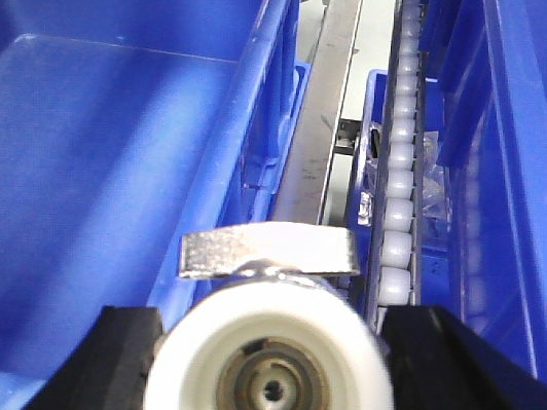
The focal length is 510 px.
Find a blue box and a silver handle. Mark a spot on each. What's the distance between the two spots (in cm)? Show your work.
Blue box: pixel (77, 171), depth: about 45.9 cm
Silver handle: pixel (266, 255), depth: about 12.1 cm
Offset in the image plane: about 17.8 cm
Depth offset = 45.9 - 12.1 = 33.8 cm
Total distance = sqrt(offset in the image plane^2 + depth offset^2) = sqrt(17.8^2 + 33.8^2) = 38.2 cm
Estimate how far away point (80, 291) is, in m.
0.402
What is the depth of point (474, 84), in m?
0.381
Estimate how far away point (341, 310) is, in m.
0.094
